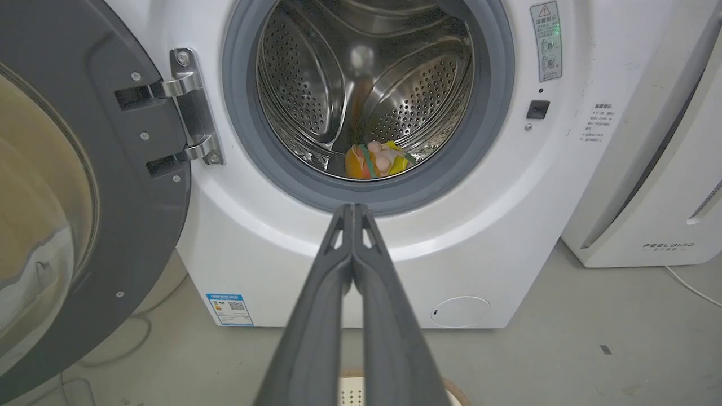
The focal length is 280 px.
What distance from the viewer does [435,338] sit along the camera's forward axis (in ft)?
1.917

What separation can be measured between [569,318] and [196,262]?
2.621 feet

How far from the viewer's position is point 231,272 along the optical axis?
47.7 centimetres

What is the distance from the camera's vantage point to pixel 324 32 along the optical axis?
2.048 ft

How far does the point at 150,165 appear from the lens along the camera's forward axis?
0.300m

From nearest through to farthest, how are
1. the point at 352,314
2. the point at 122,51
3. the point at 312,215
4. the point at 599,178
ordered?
the point at 122,51, the point at 312,215, the point at 352,314, the point at 599,178

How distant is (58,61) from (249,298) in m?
0.434

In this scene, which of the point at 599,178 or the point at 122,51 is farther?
the point at 599,178

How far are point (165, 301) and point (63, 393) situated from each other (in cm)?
23.4

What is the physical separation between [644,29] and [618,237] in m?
0.581

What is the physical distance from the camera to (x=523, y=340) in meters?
0.579

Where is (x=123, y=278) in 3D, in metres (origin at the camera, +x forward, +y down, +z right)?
(0.318, 0.097, -0.276)

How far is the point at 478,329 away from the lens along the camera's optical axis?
0.600 meters

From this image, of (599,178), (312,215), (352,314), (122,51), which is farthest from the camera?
(599,178)

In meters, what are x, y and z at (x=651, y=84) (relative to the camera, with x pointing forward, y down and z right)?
(0.524, -0.228, 0.600)

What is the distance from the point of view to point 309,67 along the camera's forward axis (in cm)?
66.7

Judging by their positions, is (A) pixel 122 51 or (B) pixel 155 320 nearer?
(A) pixel 122 51

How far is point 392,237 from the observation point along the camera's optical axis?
1.478 ft

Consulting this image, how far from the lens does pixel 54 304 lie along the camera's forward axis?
211 millimetres

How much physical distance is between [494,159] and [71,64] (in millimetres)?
458

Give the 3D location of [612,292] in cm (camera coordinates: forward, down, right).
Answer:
(67.0, 24.4, 64.9)

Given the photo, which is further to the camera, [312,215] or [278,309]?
[278,309]

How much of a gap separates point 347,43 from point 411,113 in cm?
23.4
